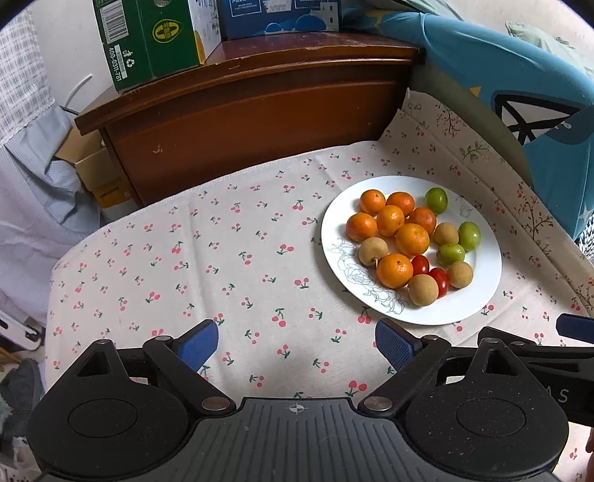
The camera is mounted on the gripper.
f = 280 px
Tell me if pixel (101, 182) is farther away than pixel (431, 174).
yes
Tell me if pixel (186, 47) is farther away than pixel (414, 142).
no
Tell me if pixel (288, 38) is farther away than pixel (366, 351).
yes
